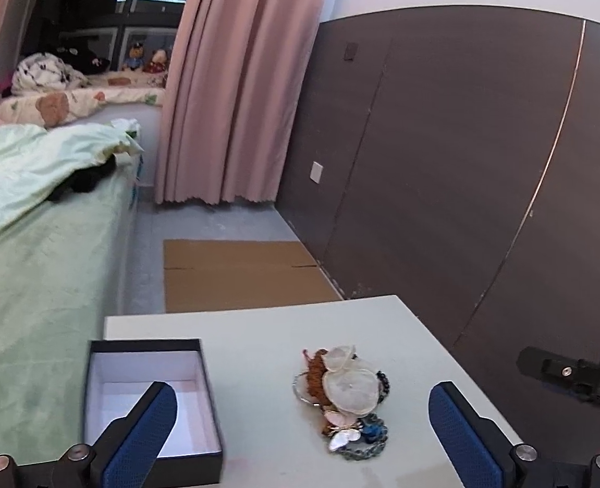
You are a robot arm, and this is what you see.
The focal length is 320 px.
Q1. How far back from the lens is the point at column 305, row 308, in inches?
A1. Approximately 16.9 inches.

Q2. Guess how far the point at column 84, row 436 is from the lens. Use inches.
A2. Looks like 5.9 inches.

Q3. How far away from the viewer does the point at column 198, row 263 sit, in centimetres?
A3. The depth is 125.4 centimetres.

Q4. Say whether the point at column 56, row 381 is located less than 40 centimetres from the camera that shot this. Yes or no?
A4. Yes

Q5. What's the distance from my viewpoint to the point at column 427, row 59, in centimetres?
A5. Maybe 86.2 centimetres.

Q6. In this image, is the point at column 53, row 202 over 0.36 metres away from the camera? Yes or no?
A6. Yes

